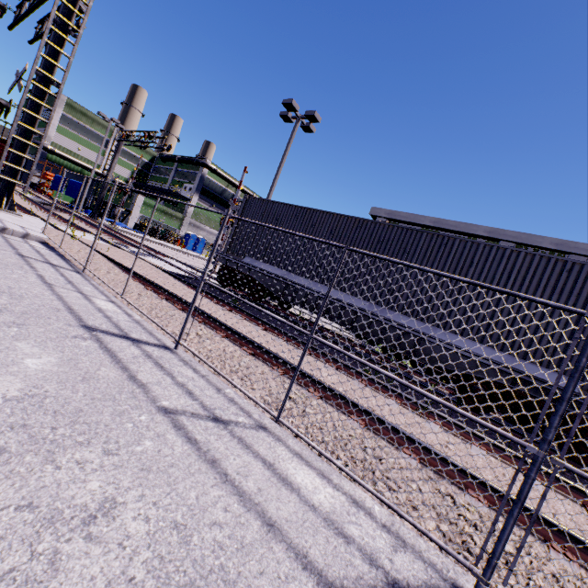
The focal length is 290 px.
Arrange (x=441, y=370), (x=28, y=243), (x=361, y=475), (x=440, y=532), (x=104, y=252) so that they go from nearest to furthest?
(x=440, y=532)
(x=361, y=475)
(x=28, y=243)
(x=104, y=252)
(x=441, y=370)

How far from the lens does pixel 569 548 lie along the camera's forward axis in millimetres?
2773

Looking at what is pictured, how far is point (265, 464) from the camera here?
267 cm

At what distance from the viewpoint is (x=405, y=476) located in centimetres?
313

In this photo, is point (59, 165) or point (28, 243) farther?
point (59, 165)

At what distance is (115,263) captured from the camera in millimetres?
8344

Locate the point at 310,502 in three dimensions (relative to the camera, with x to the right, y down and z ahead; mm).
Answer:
(132, 1713, 2420)

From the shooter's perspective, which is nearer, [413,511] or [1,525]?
[1,525]

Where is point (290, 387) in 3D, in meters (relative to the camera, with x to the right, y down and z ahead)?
(-0.04, 1.03, 3.25)

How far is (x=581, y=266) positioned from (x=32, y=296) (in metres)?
10.2

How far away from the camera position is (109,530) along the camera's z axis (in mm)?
1613

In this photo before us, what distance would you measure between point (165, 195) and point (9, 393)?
2268 inches

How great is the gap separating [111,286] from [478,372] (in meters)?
8.47

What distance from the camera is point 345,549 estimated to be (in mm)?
2092

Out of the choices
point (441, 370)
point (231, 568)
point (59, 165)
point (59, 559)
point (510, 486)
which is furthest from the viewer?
point (59, 165)

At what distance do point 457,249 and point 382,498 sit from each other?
675 centimetres

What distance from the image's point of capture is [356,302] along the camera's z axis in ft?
28.4

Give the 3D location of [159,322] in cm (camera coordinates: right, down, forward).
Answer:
(-223, 46, 487)

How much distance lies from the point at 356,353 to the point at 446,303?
9.24 ft

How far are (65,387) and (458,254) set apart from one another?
817 centimetres

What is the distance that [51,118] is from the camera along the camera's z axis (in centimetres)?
1044

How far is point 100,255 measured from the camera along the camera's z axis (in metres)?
8.75
